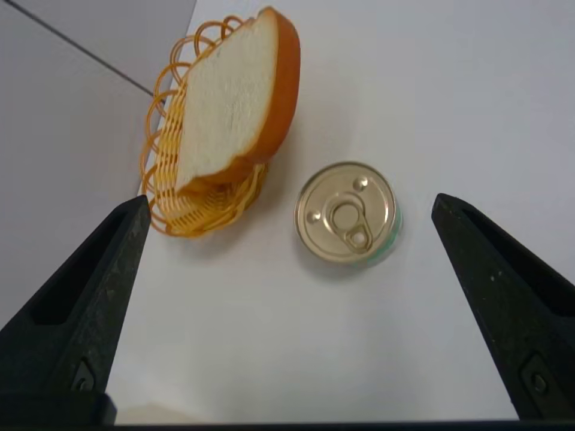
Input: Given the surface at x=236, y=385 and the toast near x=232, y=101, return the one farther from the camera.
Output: The surface at x=236, y=385.
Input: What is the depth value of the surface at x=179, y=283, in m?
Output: 0.347 m.
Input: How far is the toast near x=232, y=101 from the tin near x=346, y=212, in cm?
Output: 10.5 cm.
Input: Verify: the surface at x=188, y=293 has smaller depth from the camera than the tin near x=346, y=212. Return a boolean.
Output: False
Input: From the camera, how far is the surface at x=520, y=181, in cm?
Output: 23.9 cm.
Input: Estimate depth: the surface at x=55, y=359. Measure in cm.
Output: 6.5 cm.
